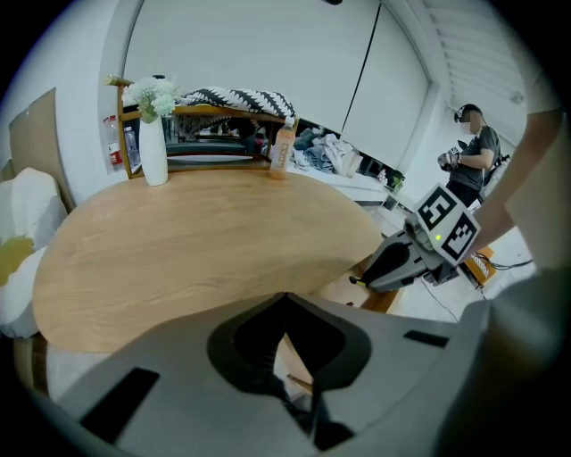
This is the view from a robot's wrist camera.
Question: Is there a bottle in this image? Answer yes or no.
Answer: Yes.

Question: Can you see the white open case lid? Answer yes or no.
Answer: No.

